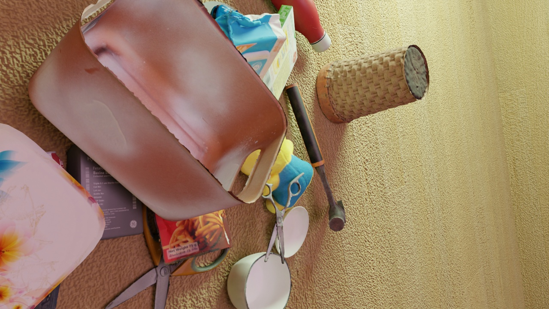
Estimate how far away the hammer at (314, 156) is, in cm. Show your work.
Edge pixels: (293, 83), (340, 230)
Real size across the view: about 33.0 cm
Apparent size = sqrt((340 - 293)^2 + (230 - 83)^2) = 154 px
Focal length: about 390 px
Distance = focal length * real size / apparent size = 390 * 33.0 / 154 = 83.6 cm
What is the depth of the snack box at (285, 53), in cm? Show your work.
Edge pixels: (292, 8), (272, 93)
Real size across the view: about 16.8 cm
Apparent size = sqrt((292 - 272)^2 + (93 - 8)^2) = 87 px
Distance = focal length * real size / apparent size = 390 * 16.8 / 87 = 75.3 cm
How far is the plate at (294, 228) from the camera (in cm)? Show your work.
Edge pixels: (303, 207), (284, 257)
Real size across the view: about 10.6 cm
Apparent size = sqrt((303 - 284)^2 + (257 - 207)^2) = 53 px
Distance = focal length * real size / apparent size = 390 * 10.6 / 53 = 78.0 cm
